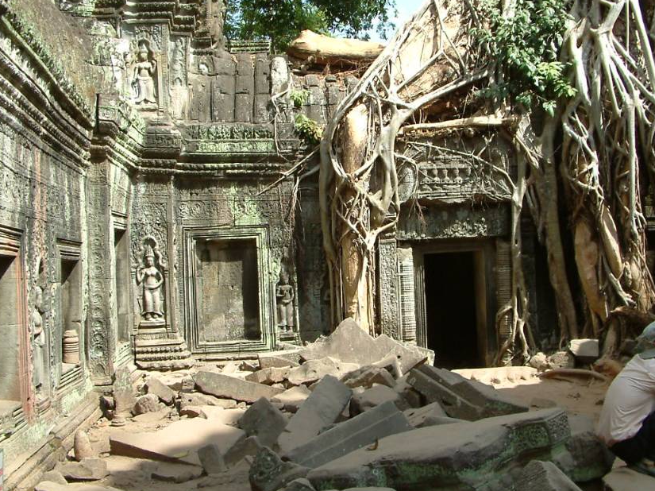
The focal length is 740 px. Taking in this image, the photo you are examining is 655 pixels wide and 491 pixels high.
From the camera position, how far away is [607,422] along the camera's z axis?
150 inches

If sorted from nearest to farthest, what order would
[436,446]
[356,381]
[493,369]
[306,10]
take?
[436,446] → [356,381] → [493,369] → [306,10]

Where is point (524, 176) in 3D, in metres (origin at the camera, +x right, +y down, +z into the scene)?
(2.40, -0.84, 8.94)

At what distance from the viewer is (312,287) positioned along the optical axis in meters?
9.12

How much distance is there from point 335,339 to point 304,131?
2719 millimetres

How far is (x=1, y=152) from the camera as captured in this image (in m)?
4.71

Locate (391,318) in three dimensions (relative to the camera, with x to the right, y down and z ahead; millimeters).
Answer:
(775, 873, 8929)

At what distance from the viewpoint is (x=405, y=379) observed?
6.72 m

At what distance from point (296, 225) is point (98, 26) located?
311 cm

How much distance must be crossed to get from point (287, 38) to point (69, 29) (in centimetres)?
1048

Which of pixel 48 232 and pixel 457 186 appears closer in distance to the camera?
pixel 48 232

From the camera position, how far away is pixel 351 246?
873 centimetres

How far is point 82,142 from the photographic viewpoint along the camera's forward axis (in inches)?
263

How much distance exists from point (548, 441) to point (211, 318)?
5.82 m

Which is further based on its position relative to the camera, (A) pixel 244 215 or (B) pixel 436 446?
(A) pixel 244 215

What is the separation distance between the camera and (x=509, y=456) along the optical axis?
3639 mm

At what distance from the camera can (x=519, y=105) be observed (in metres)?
8.97

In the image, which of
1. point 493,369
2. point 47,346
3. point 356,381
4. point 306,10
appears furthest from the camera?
point 306,10

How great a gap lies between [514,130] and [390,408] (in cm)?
518

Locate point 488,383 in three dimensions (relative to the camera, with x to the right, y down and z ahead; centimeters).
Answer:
(167, 142, 764)

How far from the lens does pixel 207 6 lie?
9473mm

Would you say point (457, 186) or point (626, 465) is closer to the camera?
point (626, 465)

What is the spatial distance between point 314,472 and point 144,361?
192 inches
